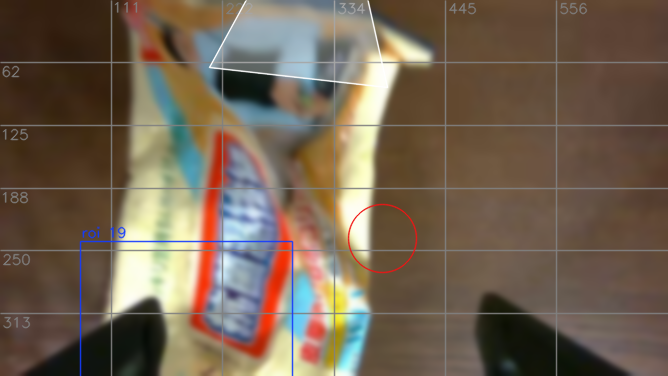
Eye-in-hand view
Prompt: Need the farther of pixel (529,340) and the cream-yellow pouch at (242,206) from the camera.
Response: the cream-yellow pouch at (242,206)

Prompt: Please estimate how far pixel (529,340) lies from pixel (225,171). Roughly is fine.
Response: roughly 11 cm

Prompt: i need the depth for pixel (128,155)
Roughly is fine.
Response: roughly 19 cm

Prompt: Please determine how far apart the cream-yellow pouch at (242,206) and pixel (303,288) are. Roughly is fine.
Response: roughly 4 cm

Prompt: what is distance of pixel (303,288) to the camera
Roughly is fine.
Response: roughly 14 cm

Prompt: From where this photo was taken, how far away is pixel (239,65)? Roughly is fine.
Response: roughly 14 cm

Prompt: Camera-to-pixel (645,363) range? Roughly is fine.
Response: roughly 16 cm

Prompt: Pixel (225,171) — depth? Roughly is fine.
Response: roughly 14 cm

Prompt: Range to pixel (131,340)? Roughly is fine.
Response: roughly 8 cm

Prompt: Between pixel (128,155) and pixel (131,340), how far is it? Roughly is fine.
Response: roughly 14 cm

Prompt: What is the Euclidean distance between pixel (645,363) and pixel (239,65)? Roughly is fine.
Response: roughly 21 cm

